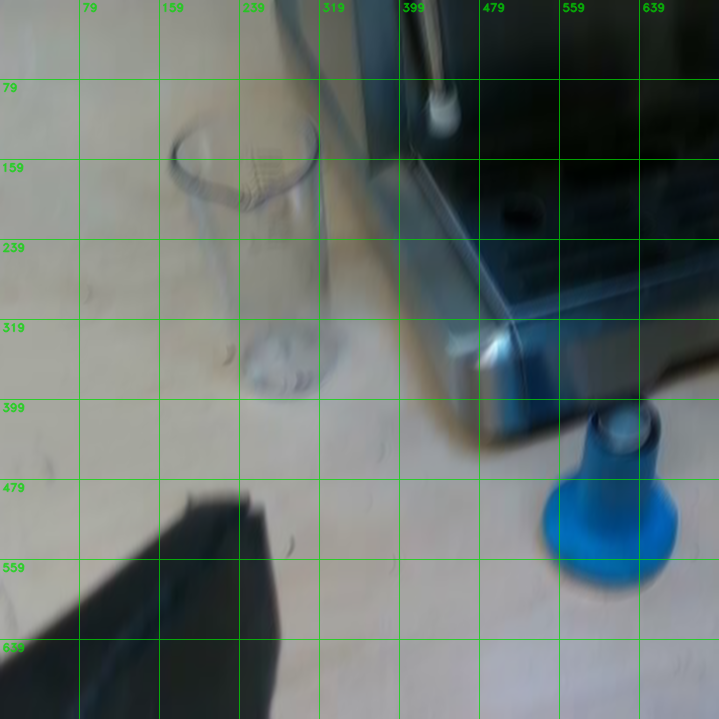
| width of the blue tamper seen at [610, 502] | 1.8 inches |
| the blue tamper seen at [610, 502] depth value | 14.4 inches |
